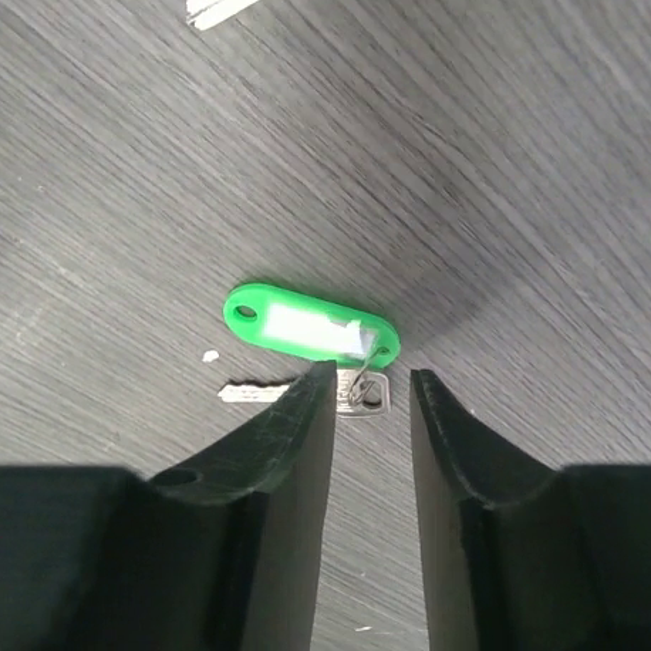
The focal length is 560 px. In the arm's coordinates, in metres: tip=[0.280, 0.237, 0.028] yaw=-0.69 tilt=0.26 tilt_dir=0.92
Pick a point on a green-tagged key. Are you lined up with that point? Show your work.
Green-tagged key: at (307, 323)
Going straight down, the gripper lands at: (370, 355)
Gap right in the picture ≈ -0.017 m
Gap up in the picture ≈ 0.011 m
Picture right, in the arm's axes = (cos(yaw), sin(yaw)) = (cos(-0.69), sin(-0.69)) = (0.771, -0.637)
Picture up, in the arm's axes = (-sin(yaw), cos(yaw)) = (0.637, 0.771)
Move = gap right × picture right + gap up × picture up = -0.017 × (0.771, -0.637) + 0.011 × (0.637, 0.771) = (-0.006, 0.019) m
Goal = tip + move = (0.280, 0.237) + (-0.006, 0.019) = (0.274, 0.256) m
Length of the move = √((-0.006)² + 0.019²) = 0.01992 m
Lined up (within 0.02 m)? 0.01992 < 0.02, so yes
